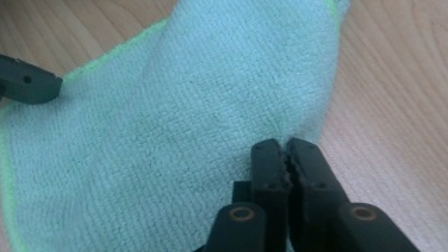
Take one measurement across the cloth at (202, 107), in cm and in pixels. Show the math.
Real size ~ 17.0 cm
Opposite edges: (9, 240), (346, 9)
Apparent size = sqrt((346 - 9)**2 + (240 - 9)**2) = 409 px
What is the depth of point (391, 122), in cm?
11.9
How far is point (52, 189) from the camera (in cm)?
12.8
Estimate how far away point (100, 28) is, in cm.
15.3
